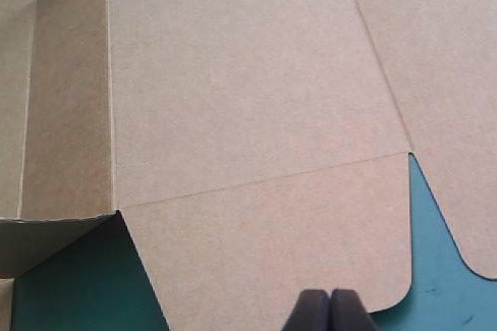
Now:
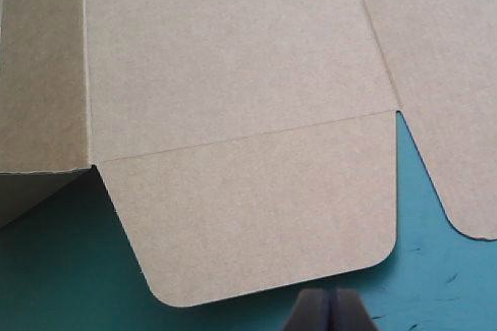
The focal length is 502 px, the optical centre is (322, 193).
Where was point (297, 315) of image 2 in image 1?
on the gripper
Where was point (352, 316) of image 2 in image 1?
on the gripper
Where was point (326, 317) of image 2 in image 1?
on the gripper
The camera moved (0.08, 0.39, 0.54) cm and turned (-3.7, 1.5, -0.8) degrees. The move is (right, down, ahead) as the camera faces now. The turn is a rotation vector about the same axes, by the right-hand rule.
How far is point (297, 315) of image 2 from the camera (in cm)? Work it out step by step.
Same point in image 1: it moves with the camera, so can't triangulate
Depth ≈ 10.3 cm
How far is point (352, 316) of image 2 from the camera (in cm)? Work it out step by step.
Same point in image 1: it moves with the camera, so can't triangulate
Depth ≈ 10.2 cm
